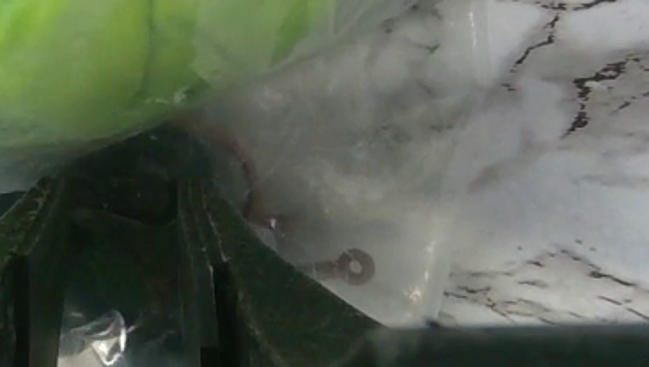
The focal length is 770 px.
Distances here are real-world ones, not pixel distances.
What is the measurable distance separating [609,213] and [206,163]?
7.7 centimetres

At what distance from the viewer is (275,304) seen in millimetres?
88

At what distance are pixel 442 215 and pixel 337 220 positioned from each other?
2.2 cm

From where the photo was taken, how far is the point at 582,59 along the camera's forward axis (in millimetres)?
131

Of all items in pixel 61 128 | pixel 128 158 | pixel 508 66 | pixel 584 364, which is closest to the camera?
pixel 584 364

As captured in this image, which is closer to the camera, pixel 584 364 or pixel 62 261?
pixel 584 364

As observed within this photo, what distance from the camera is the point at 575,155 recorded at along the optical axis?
14.1cm

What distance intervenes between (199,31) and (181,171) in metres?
0.06

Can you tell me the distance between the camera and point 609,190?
14.2 centimetres

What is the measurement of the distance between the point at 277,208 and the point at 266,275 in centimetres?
7.5

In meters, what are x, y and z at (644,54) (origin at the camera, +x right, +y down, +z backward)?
(0.048, -0.020, -0.128)

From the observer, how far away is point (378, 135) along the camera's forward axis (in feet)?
0.50

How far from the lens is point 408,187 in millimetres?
156

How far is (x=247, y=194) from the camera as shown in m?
0.17

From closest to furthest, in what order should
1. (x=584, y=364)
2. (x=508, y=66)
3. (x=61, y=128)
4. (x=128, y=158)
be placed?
(x=584, y=364) < (x=61, y=128) < (x=508, y=66) < (x=128, y=158)

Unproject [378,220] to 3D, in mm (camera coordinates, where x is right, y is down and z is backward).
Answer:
(10, 7, -163)

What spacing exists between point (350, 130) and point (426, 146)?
1.5cm

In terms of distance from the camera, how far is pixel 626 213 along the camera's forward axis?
14.3 centimetres

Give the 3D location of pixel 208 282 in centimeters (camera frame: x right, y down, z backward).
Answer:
(-1.5, 1.3, -10.1)

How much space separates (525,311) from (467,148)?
3.6 cm

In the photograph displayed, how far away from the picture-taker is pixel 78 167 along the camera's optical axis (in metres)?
0.15

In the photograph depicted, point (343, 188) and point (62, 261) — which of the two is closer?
point (62, 261)

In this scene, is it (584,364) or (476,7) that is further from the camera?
(476,7)
